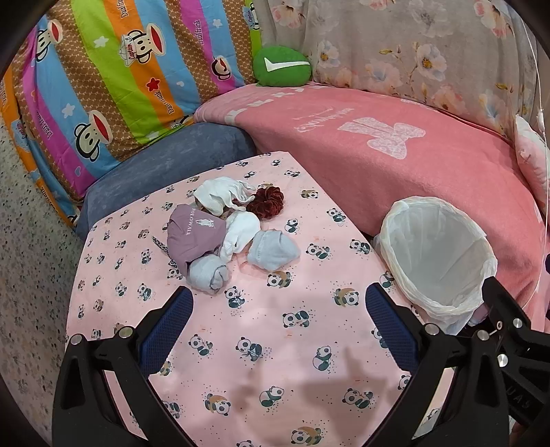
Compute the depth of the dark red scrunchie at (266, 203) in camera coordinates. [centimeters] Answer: 37.3 centimetres
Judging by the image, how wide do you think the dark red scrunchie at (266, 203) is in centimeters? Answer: 6.3 centimetres
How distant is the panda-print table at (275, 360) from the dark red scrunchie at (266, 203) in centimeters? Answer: 25.6 centimetres
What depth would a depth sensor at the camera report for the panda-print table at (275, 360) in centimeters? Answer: 22.3 centimetres
